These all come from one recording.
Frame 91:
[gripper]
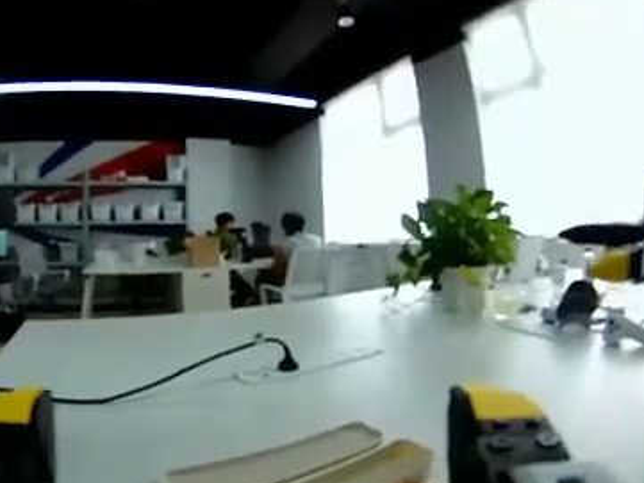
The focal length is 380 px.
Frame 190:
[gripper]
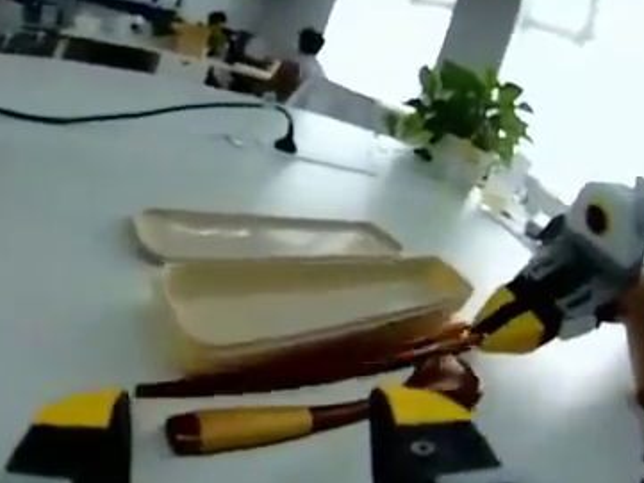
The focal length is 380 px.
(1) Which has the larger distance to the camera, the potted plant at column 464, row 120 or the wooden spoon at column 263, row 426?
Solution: The potted plant.
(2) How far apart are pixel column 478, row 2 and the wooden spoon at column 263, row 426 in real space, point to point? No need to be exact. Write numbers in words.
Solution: Eleven feet.
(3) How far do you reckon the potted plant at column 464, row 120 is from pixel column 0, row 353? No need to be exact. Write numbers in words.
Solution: Four feet.
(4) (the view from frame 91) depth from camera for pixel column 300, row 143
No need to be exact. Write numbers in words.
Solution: Seventeen feet.
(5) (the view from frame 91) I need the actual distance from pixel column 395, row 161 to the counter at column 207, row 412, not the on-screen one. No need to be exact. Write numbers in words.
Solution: Twelve feet.
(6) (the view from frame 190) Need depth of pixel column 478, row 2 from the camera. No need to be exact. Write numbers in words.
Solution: Eight feet.
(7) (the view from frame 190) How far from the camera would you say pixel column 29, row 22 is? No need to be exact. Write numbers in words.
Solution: Nine feet.
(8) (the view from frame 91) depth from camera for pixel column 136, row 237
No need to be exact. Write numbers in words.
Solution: Fifteen feet.
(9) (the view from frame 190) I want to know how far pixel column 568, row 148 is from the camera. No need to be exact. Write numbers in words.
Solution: Seven feet.
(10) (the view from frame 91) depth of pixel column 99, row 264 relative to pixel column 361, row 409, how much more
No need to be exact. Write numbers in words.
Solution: Eight feet.
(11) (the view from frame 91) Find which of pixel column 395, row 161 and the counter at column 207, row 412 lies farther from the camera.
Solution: Pixel column 395, row 161.
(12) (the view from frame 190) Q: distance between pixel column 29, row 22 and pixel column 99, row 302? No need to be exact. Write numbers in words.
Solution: Seventeen feet.
